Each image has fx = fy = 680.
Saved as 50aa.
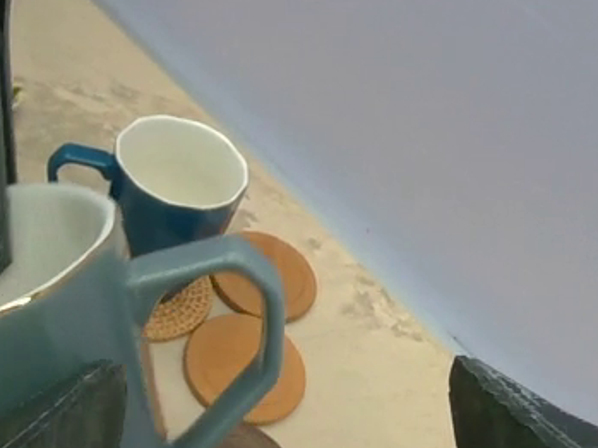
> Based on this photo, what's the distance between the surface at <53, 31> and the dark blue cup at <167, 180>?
0.296 meters
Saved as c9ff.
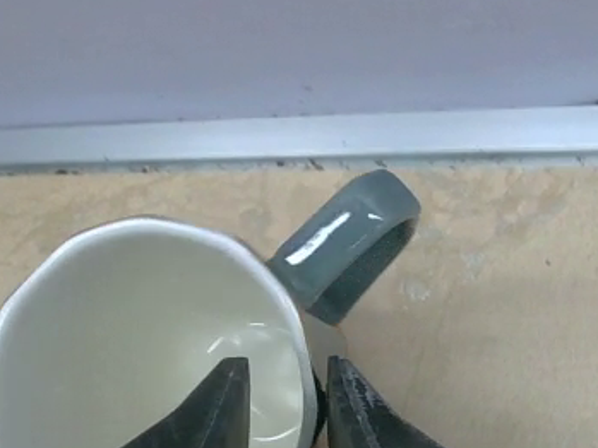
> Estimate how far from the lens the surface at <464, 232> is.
0.270 meters
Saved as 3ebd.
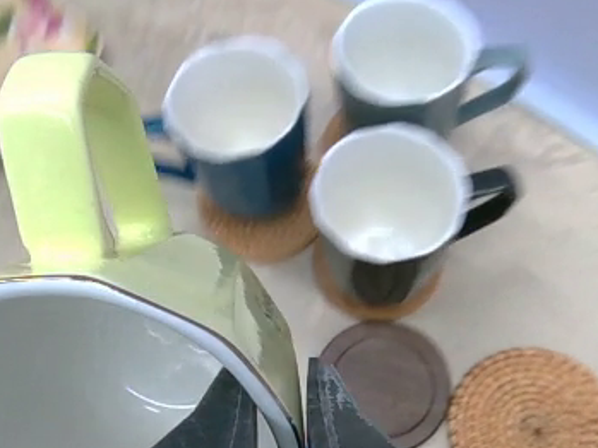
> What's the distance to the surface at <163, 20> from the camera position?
0.594 meters
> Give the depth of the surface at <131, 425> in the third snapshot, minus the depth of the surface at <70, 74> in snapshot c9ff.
-0.150 meters
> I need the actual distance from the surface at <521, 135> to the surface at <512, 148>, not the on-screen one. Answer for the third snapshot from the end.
0.011 meters
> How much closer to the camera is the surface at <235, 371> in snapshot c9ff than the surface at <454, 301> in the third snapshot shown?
0.331 meters
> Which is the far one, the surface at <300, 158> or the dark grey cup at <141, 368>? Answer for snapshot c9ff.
The surface at <300, 158>
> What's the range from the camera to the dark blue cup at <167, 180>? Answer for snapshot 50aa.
0.457 meters
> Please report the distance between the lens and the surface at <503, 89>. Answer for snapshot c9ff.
0.293 meters
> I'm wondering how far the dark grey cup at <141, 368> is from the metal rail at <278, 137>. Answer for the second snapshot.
0.162 meters
